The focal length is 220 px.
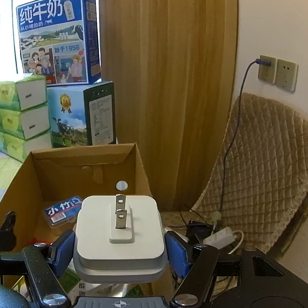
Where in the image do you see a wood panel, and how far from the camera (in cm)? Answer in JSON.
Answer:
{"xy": [165, 63], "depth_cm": 73.2}

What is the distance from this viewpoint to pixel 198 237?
751mm

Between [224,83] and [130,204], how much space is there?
809mm

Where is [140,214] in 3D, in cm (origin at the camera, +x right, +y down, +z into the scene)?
(-0.8, 3.8, 13.7)

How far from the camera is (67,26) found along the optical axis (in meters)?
0.504

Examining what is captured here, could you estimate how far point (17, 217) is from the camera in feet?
0.989

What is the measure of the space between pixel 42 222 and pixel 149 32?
2.100 ft

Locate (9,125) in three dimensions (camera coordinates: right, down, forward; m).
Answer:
(-0.410, -0.094, 0.548)

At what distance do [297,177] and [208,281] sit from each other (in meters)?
0.543

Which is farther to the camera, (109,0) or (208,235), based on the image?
(208,235)

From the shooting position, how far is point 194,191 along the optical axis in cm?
104.0

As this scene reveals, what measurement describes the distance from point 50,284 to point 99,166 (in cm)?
38.5

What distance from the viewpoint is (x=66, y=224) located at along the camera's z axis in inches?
14.93

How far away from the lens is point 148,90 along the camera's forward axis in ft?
2.496

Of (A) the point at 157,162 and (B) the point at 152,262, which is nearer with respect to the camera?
(B) the point at 152,262

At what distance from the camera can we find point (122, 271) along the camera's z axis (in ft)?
0.363

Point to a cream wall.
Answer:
[300,18]

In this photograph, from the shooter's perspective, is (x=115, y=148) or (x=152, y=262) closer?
(x=152, y=262)

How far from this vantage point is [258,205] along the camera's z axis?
62.4 cm
